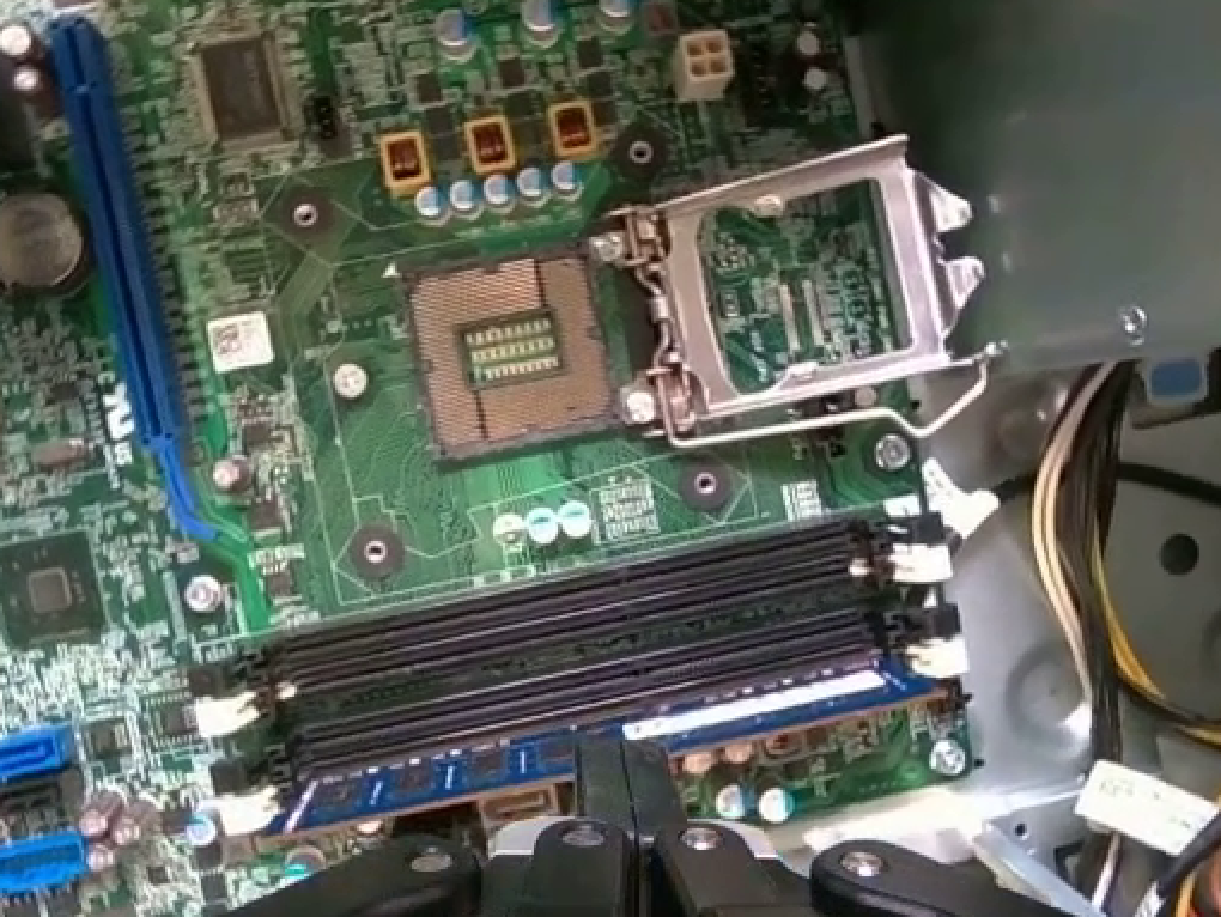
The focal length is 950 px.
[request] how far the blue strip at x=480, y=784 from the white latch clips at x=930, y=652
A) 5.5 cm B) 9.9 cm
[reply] B) 9.9 cm
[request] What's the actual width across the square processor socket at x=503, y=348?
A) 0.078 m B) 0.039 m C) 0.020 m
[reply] B) 0.039 m
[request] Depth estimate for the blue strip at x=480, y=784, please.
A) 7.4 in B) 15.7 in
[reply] A) 7.4 in
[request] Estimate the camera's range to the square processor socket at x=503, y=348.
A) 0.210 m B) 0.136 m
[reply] A) 0.210 m
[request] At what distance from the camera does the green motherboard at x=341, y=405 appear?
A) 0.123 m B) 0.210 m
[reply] B) 0.210 m
